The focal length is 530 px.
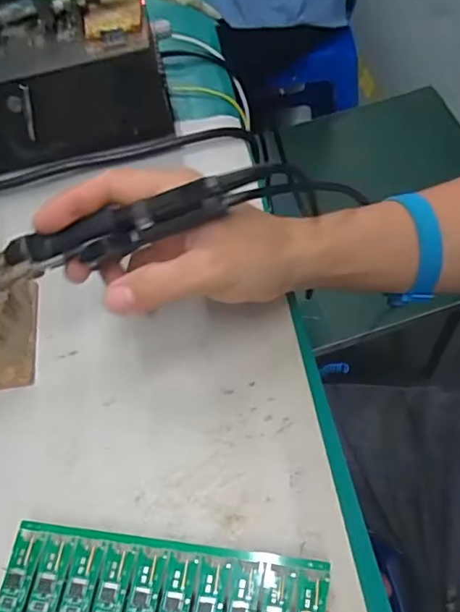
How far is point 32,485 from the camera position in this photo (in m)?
0.305

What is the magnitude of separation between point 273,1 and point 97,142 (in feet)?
1.952

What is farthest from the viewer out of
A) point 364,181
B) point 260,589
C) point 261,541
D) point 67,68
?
point 364,181

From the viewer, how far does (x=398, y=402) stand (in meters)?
0.535

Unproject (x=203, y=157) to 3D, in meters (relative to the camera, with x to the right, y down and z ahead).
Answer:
(-0.020, -0.116, 0.449)

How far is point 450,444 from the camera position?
487 mm

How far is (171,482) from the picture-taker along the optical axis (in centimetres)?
29.9

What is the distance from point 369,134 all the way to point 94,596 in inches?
31.33

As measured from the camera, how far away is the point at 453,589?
16.17 inches

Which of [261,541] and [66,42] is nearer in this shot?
[261,541]

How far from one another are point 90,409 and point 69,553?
8.9 centimetres

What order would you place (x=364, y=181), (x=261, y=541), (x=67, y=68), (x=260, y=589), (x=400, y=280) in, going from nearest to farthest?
(x=260, y=589), (x=261, y=541), (x=400, y=280), (x=67, y=68), (x=364, y=181)

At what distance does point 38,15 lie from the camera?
42.1cm

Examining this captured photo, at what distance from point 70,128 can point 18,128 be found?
0.036 m

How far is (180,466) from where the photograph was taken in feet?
0.999

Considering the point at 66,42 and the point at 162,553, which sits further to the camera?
the point at 66,42

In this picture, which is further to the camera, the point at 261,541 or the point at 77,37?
the point at 77,37

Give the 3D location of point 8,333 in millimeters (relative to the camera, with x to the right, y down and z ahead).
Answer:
(-136, 19, 339)

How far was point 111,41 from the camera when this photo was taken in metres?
0.400

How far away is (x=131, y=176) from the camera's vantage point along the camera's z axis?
30.7 centimetres

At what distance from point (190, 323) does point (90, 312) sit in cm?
7.0

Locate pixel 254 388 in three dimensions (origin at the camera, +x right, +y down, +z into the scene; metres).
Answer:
(0.016, 0.052, 0.326)

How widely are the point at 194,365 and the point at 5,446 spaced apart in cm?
12.3
